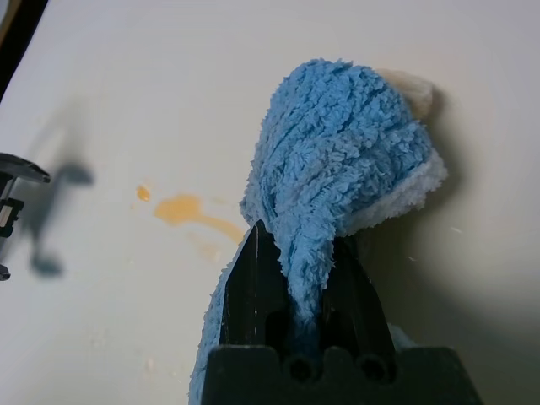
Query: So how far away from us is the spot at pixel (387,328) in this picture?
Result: Looks like 2.9 inches.
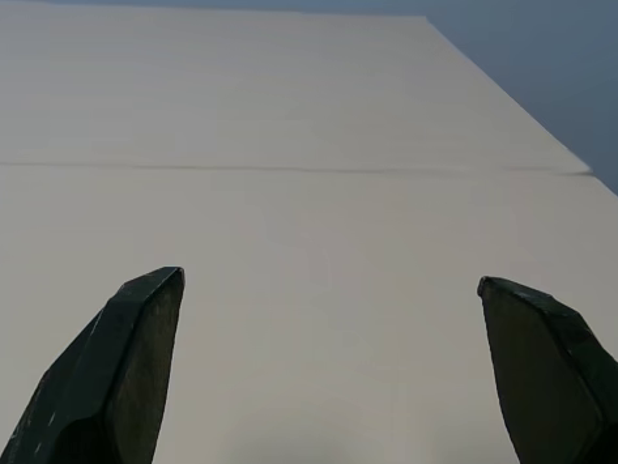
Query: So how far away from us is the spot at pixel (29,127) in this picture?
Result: Looks like 16.4 inches.
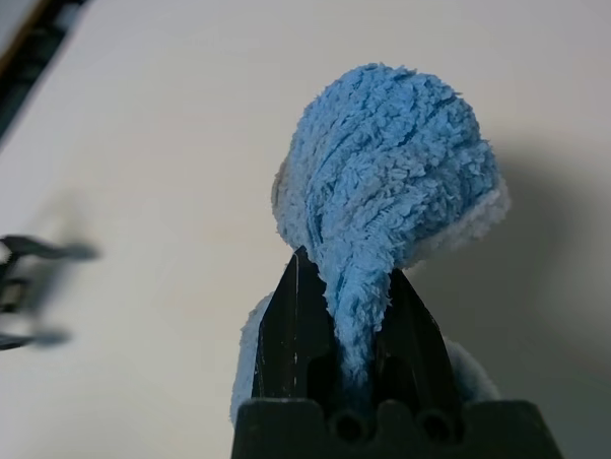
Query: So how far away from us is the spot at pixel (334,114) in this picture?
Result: Looks like 4.2 inches.
